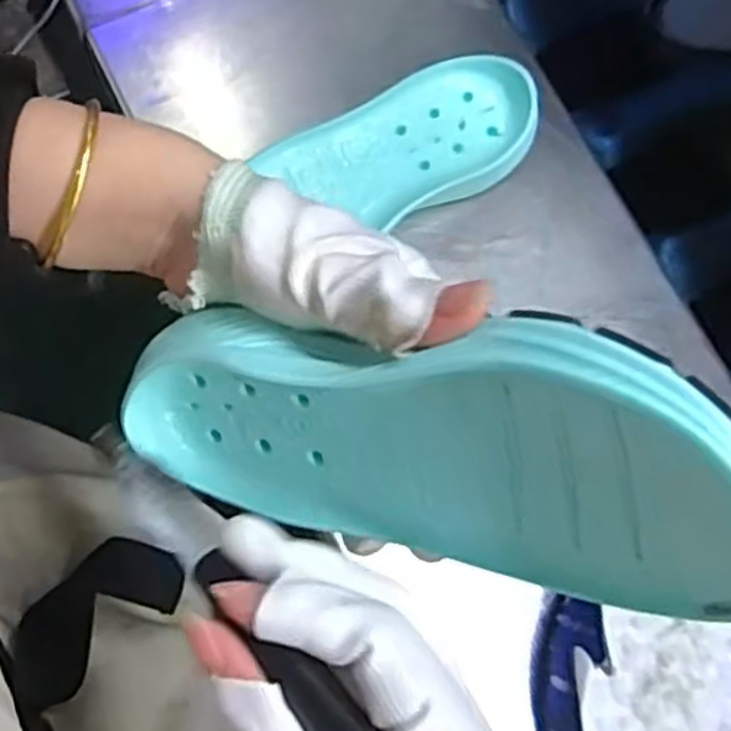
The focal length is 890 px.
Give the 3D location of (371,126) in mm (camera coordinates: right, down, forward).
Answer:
(-2, -132, 496)

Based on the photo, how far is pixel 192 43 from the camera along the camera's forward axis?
51.5cm

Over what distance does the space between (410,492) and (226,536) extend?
0.204 ft

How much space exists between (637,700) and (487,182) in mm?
267

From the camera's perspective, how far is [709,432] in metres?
0.21

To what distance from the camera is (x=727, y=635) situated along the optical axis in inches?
18.65

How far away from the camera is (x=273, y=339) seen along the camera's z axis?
0.930 feet

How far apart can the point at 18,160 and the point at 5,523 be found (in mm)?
201

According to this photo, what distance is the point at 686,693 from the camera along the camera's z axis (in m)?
0.45

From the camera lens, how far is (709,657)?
0.47 metres

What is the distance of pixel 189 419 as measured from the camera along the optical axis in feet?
1.05

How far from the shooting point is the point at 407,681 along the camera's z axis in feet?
0.77

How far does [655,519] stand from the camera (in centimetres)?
24.5

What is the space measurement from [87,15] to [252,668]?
0.41 metres

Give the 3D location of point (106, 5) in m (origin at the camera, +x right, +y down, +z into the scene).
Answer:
(-0.158, -0.216, 0.505)

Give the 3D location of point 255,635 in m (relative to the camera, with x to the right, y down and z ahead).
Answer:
(-0.032, 0.073, 0.241)
